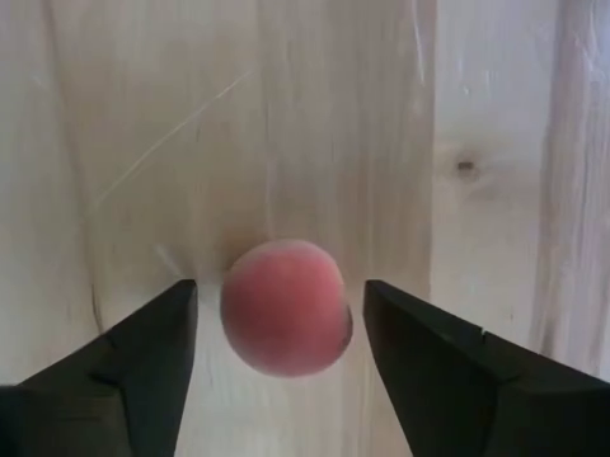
The camera is separated from the small round pink toy fruit at pixel (284, 306) by 91 millimetres.
The breadth of the small round pink toy fruit at pixel (284, 306) is about 29 millimetres.
